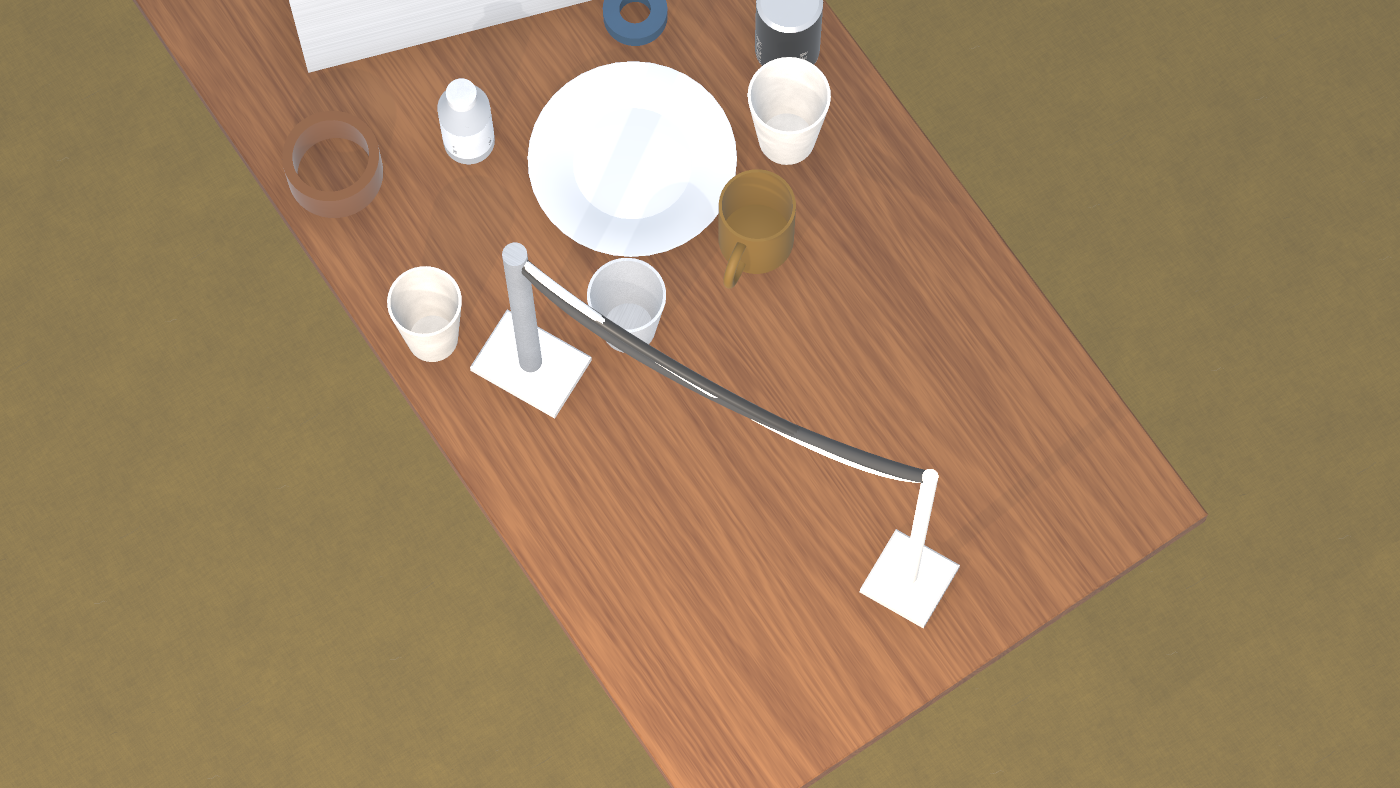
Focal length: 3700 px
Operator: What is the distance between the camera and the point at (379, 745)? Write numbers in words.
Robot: Four hundred forty-four centimetres.
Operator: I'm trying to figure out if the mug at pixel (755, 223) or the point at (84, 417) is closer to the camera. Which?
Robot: The mug at pixel (755, 223).
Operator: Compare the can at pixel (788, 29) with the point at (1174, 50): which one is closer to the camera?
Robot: The can at pixel (788, 29).
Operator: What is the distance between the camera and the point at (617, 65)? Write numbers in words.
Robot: Three hundred seventy-three centimetres.
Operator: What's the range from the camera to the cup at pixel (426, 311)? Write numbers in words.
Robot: Three hundred sixty-five centimetres.
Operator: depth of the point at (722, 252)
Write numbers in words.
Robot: Three hundred sixty-eight centimetres.
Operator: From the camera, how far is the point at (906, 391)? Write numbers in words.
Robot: Three hundred sixty-four centimetres.
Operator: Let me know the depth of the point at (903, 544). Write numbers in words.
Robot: Three hundred fifty-eight centimetres.
